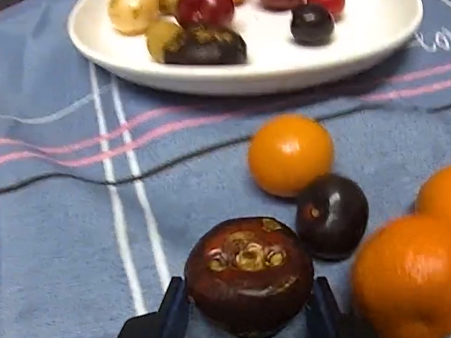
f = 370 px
Which way across the photo must the dark brown fruit located at (248, 272) be dragged so that it reaches the white plate located at (380, 20)? Answer right or left.
right

Given a 7cm finger opening, is the dark brown fruit located at (248, 272) narrow enough? Return a boolean.
true

With the camera as the reference point, is the dark brown fruit located at (248, 272) farther or closer than the white plate located at (380, 20)?
closer

Does sliding the orange fruit located at (414, 278) across to the white plate located at (380, 20) bring it closer to the camera or take it farther from the camera?
farther

right or left: where does the dark brown fruit located at (248, 272) have to go to get to the orange fruit located at (414, 278)?
right

The dark brown fruit located at (248, 272) remains still. In the picture, must the white plate located at (380, 20) travel down or up to get to it?
down

The orange fruit located at (414, 278) doesn't move. Which direction in the frame, up or down, does the white plate located at (380, 20) have to travel to reach it?
down

